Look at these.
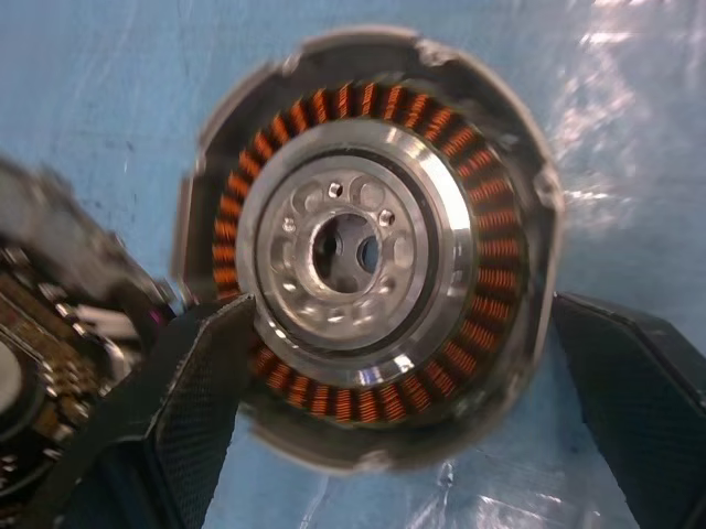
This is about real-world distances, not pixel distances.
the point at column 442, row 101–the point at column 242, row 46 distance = 10 centimetres
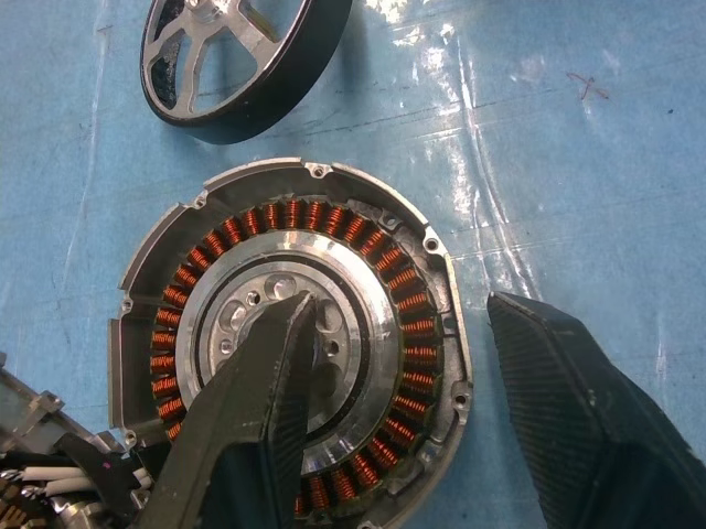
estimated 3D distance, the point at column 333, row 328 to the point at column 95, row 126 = 15 centimetres
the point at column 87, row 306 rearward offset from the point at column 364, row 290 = 5 centimetres
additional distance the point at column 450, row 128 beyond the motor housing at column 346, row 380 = 3 centimetres
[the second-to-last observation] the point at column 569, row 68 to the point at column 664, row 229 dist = 5 centimetres
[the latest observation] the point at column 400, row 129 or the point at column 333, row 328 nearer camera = the point at column 333, row 328
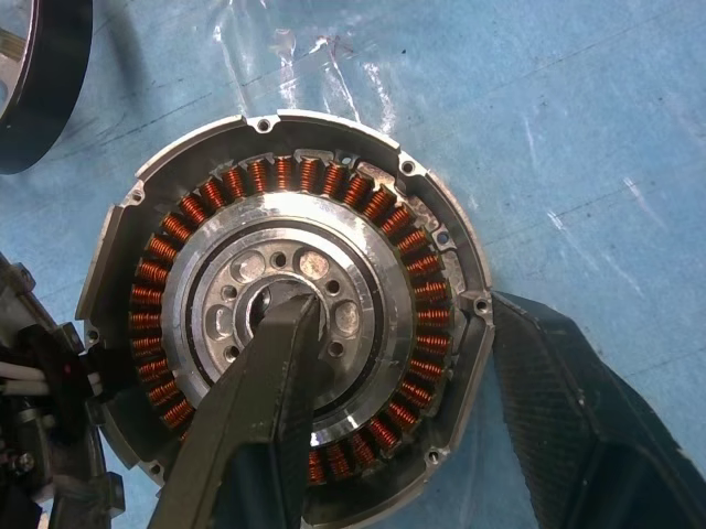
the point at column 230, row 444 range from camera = 6 centimetres
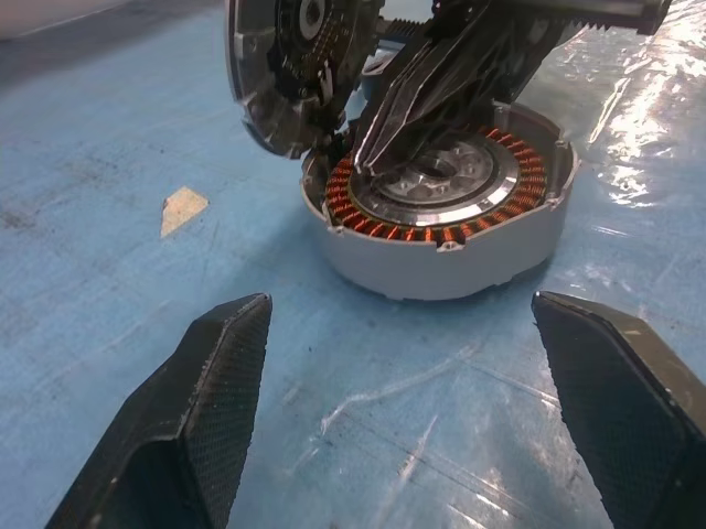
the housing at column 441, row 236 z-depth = 13 centimetres
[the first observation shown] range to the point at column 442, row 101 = 9 centimetres
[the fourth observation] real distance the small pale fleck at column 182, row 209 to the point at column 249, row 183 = 3 centimetres
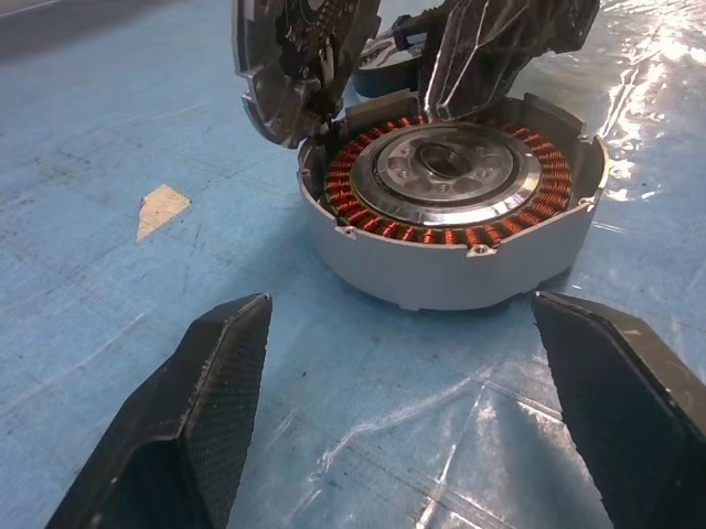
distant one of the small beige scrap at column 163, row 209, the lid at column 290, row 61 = the small beige scrap
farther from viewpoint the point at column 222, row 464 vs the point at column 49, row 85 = the point at column 49, row 85
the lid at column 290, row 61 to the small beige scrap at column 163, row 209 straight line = 9 centimetres
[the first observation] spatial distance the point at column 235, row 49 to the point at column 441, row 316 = 13 centimetres
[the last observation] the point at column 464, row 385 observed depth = 12 centimetres
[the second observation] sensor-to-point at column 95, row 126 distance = 18 centimetres
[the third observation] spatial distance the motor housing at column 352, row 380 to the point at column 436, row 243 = 4 centimetres
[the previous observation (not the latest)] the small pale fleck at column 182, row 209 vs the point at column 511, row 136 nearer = the point at column 511, row 136
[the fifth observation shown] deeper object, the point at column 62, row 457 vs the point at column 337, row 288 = the point at column 337, row 288
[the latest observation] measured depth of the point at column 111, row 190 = 20 centimetres
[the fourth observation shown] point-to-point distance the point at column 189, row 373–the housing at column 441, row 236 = 9 centimetres
